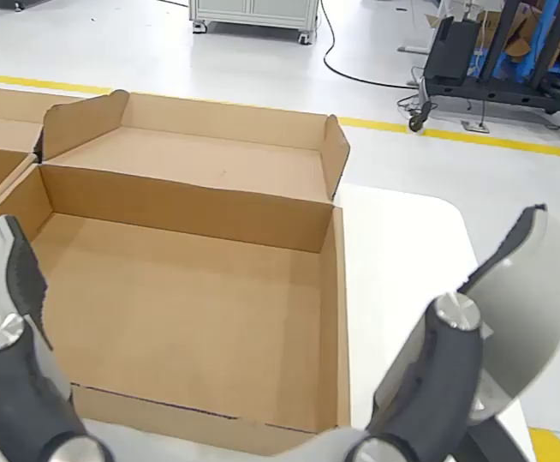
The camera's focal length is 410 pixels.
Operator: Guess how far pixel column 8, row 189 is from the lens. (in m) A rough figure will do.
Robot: 0.38 meters
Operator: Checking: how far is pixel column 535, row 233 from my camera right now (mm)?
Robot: 93 millimeters
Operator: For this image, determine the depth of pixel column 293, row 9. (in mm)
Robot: 2381 millimeters
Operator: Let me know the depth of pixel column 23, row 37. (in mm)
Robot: 2410 millimeters
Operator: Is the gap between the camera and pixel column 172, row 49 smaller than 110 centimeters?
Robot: no
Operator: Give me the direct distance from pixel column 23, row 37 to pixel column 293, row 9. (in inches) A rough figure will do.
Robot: 69 inches
